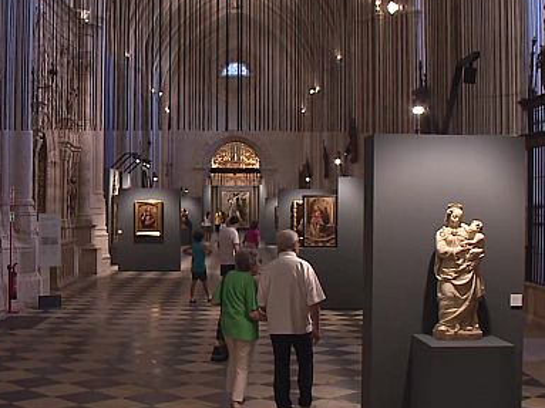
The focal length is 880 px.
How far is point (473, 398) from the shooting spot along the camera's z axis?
18.9 ft

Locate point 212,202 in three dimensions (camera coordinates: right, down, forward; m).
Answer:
(-3.57, -0.08, 52.32)

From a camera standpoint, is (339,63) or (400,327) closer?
(400,327)

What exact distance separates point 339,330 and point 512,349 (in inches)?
266

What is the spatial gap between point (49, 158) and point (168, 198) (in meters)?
4.27

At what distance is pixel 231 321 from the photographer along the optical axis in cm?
693

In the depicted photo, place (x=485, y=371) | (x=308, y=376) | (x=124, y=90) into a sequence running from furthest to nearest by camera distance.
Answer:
(x=124, y=90), (x=308, y=376), (x=485, y=371)

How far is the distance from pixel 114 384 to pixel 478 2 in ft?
29.6

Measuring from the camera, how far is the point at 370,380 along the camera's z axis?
6.25 meters

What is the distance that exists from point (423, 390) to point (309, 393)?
4.61ft

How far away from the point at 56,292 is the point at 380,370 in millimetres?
12427

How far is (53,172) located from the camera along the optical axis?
20567mm

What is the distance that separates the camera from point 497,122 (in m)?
13.7

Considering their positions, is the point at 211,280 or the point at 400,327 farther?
the point at 211,280

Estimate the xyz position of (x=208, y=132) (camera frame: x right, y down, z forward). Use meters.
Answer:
(-3.77, -4.18, 51.52)

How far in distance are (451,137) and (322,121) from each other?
39359 millimetres

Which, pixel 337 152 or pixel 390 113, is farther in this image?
pixel 337 152

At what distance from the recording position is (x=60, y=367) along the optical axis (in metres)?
9.31

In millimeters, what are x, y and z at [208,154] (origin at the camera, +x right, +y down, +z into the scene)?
(-3743, -2907, 51188)

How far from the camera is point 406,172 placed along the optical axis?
20.5ft

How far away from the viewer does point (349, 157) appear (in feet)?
87.8

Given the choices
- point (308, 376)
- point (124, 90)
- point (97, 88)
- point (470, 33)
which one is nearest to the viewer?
point (308, 376)

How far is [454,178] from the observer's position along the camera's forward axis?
6.28 metres
